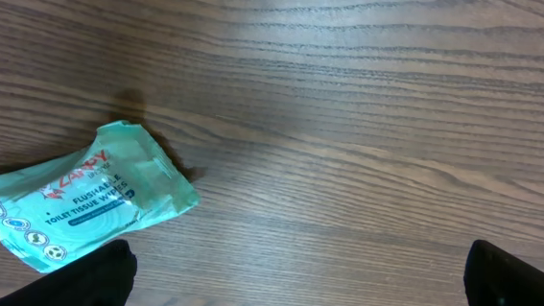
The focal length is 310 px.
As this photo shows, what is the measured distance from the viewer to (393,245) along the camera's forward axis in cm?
27.3

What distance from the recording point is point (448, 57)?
215mm

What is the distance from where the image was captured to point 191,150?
0.22m

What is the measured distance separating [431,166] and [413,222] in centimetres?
5.3

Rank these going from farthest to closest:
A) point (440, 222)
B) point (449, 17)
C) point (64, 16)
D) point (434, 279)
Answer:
point (434, 279) > point (440, 222) > point (449, 17) > point (64, 16)

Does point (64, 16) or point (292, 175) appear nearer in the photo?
point (64, 16)

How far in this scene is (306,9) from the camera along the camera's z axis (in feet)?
0.64

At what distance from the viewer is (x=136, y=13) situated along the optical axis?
0.613ft

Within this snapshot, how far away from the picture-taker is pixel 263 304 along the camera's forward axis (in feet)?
0.93

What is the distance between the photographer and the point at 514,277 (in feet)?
0.23

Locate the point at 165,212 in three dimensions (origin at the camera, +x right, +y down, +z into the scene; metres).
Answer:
(-0.070, 0.039, 0.210)

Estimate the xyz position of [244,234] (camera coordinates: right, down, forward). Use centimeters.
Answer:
(-2.2, 6.5, 25.3)

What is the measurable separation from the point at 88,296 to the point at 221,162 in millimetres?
153

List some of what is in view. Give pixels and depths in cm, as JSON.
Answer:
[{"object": "teal wipes pack", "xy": [83, 196], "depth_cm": 19.1}]

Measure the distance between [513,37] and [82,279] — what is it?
0.930ft

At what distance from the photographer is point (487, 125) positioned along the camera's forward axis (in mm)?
238

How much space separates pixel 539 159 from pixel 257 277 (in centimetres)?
26.4

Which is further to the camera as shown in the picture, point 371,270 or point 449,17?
point 371,270
